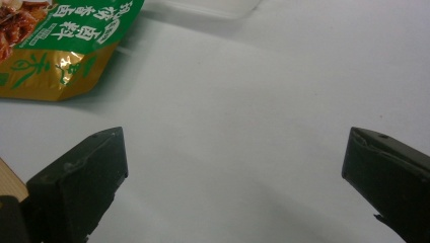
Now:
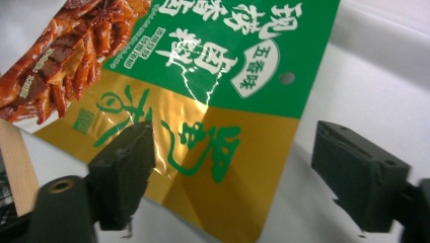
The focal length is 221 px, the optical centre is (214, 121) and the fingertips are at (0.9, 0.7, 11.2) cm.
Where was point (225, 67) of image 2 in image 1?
[95, 36]
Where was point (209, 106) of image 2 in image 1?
[84, 54]
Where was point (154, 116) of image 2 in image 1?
[51, 64]
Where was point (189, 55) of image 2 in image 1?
[72, 33]
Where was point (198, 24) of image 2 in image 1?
[77, 18]
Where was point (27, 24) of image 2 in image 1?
out of view
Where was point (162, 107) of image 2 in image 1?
[56, 59]
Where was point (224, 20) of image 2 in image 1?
[93, 15]
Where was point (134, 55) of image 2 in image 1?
[36, 38]
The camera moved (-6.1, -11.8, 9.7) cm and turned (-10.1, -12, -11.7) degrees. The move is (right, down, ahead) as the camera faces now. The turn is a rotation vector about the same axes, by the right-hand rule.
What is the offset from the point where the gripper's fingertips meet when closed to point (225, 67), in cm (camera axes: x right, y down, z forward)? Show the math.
Match in image 1: (95, 36)
Lens distortion: small
With the camera's turn undone = (95, 36) rotated by (10.1, 12, 11.7) degrees = (164, -22)
Shift in y = -22 − 67 = -89 px
Pixels from centre = -22 − 121 = -143 px
Depth = (focal length × move down − pixels from centre × move ahead) / shift = (221 × (-11.8) − (-143) × 9.7) / (-89) = (-2607.8 − (-1387.1)) / (-89) = -1220.7 / (-89) = 13.7 cm
Right of the camera = (x − centre x) × depth / focal length = (225 − 214) × 13.7 / 221 = 0.7 cm
Down from the camera = (y − centre y) × depth / focal length = (67 − 121) × 13.7 / 221 = -3.3 cm
From the fingertips = (right, down, depth) − fingertips = (0.7, -3.3, 13.7) − (0.9, 0.7, 11.2) = (-0.2, -4.0, 2.5) cm
Would the fingertips close on that exact spot? no
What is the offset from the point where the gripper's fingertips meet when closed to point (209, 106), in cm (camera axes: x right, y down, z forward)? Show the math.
Match in image 1: (84, 54)
Lens distortion: small
With the camera's turn undone = (84, 54) rotated by (10.1, 12, 11.7) degrees = (152, -4)
Shift in y = -4 − 106 = -110 px
Pixels from centre = -4 − 121 = -125 px
Depth = (focal length × move down − pixels from centre × move ahead) / shift = (221 × (-11.8) − (-125) × 9.7) / (-110) = (-2607.8 − (-1212.5)) / (-110) = -1395.3 / (-110) = 12.7 cm
Right of the camera = (x − centre x) × depth / focal length = (209 − 214) × 12.7 / 221 = -0.3 cm
Down from the camera = (y − centre y) × depth / focal length = (106 − 121) × 12.7 / 221 = -0.9 cm
From the fingertips = (right, down, depth) − fingertips = (-0.3, -0.9, 12.7) − (0.9, 0.7, 11.2) = (-1.2, -1.6, 1.5) cm
Would the fingertips close on that exact spot? no
